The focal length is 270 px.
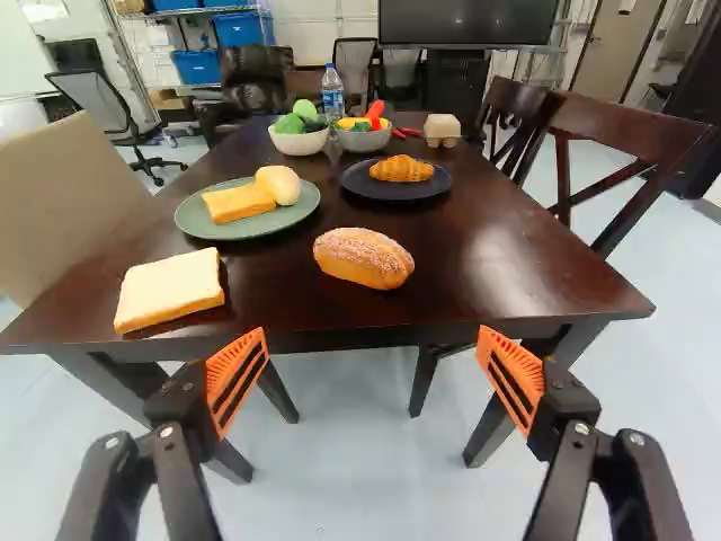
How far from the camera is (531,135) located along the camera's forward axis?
76.7 cm

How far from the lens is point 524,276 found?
1.180 feet

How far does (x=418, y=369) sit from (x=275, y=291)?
489 millimetres

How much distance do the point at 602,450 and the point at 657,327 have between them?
1.550 meters

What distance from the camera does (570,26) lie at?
320.1 cm

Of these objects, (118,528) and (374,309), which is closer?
(118,528)

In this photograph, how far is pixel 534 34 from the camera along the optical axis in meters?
2.563

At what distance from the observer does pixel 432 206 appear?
1.688ft

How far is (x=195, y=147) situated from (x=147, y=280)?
3.703 m

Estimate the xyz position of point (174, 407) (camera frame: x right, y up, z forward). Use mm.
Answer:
(-79, -51, 107)

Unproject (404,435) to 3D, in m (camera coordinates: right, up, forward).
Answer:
(0.104, -0.473, 0.821)

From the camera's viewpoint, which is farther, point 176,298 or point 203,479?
point 176,298

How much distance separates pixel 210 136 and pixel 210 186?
224.9 centimetres

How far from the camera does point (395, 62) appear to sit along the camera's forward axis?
3123 mm

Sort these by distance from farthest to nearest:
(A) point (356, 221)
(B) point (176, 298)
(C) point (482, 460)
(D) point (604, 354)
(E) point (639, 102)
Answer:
(E) point (639, 102)
(D) point (604, 354)
(C) point (482, 460)
(A) point (356, 221)
(B) point (176, 298)

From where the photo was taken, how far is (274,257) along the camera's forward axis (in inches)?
15.48

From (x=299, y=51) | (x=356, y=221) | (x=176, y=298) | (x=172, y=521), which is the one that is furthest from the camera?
(x=299, y=51)

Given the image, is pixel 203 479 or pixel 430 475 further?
pixel 430 475

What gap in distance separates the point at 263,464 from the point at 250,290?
692 millimetres

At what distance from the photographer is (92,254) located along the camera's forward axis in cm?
39.1

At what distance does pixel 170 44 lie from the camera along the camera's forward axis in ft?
8.884

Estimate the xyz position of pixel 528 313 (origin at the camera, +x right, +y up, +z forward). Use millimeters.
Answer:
(183, -38, 311)

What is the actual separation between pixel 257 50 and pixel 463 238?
298.5cm
